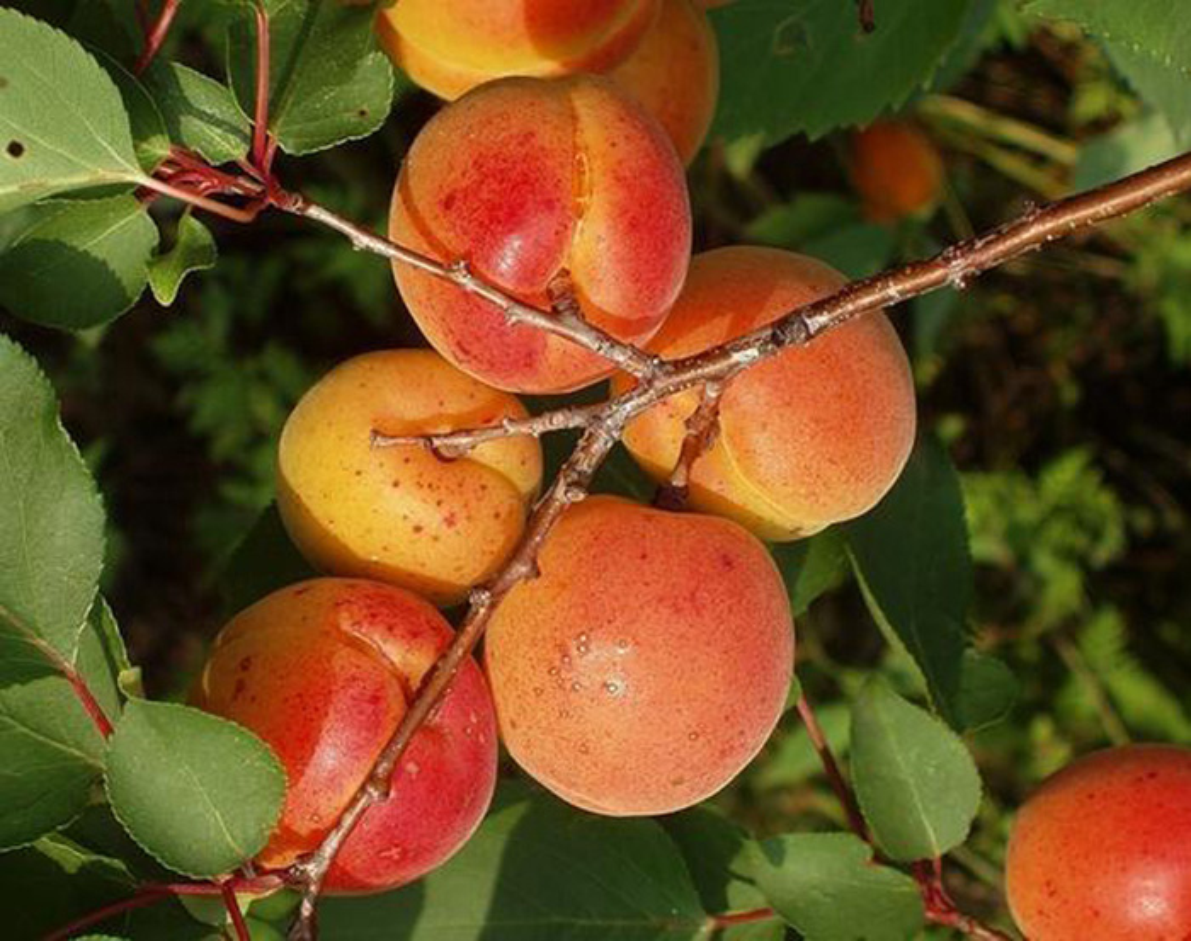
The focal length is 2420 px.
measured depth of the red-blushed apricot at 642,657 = 330 mm
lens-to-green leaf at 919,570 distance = 412 mm
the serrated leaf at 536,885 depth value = 398 mm
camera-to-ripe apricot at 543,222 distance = 321 mm
